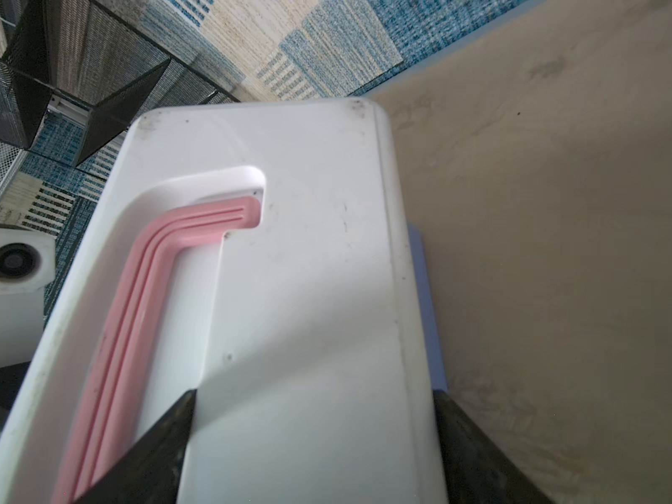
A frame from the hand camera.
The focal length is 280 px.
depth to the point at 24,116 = 15.1 inches
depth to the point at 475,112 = 10.1 inches
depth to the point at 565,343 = 6.6 inches
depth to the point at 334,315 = 3.6 inches
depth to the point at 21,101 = 13.9 inches
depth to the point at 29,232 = 5.9 inches
